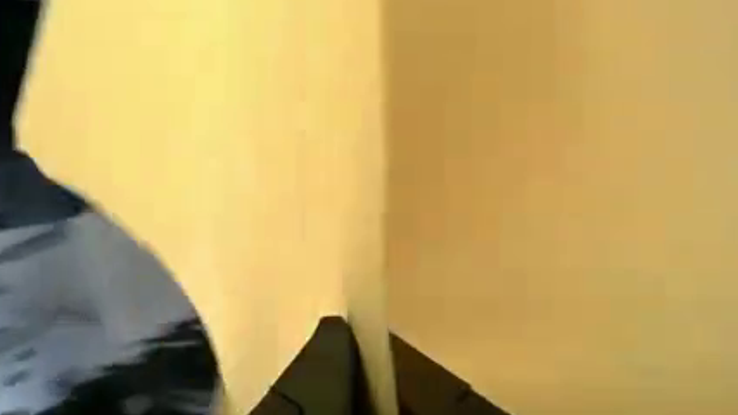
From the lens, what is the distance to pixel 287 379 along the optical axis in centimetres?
7.5

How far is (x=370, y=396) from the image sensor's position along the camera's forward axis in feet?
0.28

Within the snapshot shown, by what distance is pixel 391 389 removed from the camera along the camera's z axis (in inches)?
2.97

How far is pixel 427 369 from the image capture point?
0.264 feet
